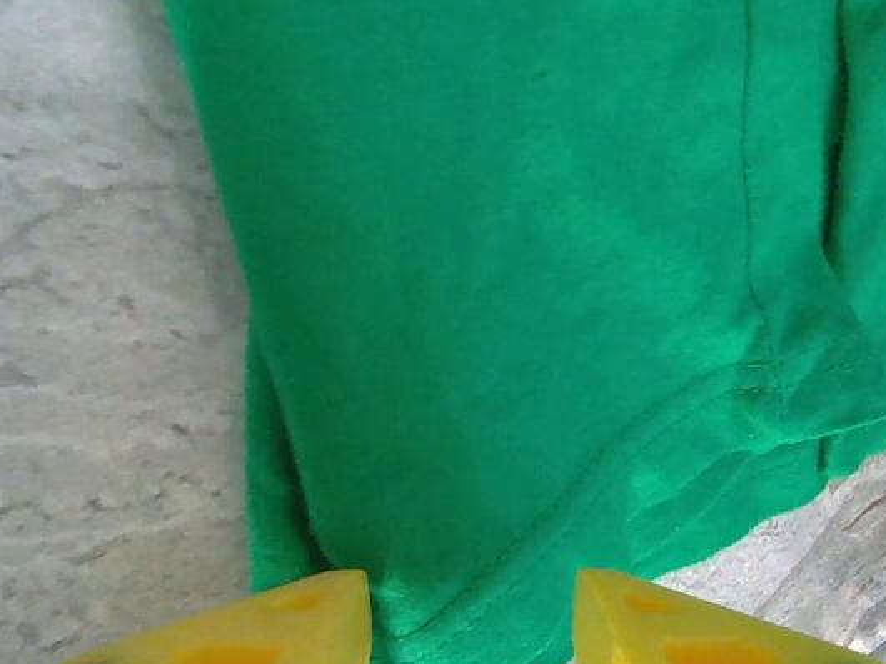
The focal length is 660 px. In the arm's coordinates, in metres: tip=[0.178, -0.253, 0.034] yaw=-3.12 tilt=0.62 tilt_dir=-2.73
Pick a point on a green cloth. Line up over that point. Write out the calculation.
Green cloth: pixel (611, 241)
Spot straight below the gripper: (426, 566)
Error right in the image ≈ 0.039 m
Error up in the image ≈ 0.050 m
Image right, in the arm's axes = (cos(yaw), sin(yaw)) = (cos(-3.12), sin(-3.12)) = (-1.000, -0.022)
Image up, in the arm's axes = (-sin(yaw), cos(yaw)) = (0.022, -1.000)
Move = error right · image right + error up · image up = 0.039 · (-1.000, -0.022) + 0.050 · (0.022, -1.000) = (-0.038, -0.051) m
Target = tip + move = (0.178, -0.253) + (-0.038, -0.051) = (0.140, -0.304) m
Distance to move = √((-0.038)² + (-0.051)²) = 0.064 m
Lined up to begin with (within 0.02 m)? 0.064 ≥ 0.02, so no
